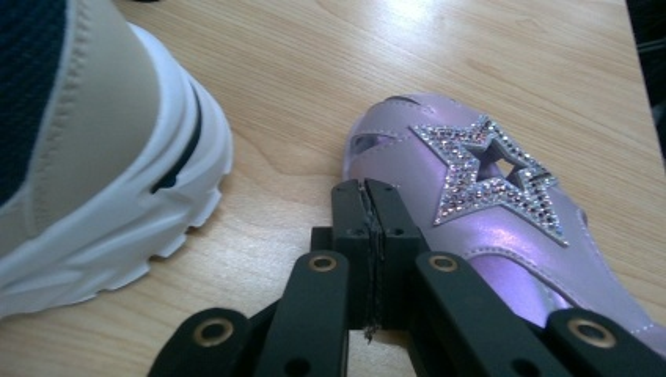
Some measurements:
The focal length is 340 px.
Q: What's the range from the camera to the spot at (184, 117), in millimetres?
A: Approx. 100 millimetres.
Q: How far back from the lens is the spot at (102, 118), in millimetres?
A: Approx. 74 millimetres.
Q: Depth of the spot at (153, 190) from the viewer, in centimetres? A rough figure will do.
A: Approx. 10 centimetres.
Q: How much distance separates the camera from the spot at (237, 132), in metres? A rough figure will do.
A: Approx. 0.14 metres.
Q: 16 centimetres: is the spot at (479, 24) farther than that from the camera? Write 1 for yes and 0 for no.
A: 1
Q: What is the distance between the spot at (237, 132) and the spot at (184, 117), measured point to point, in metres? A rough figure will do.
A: Approx. 0.04 metres.
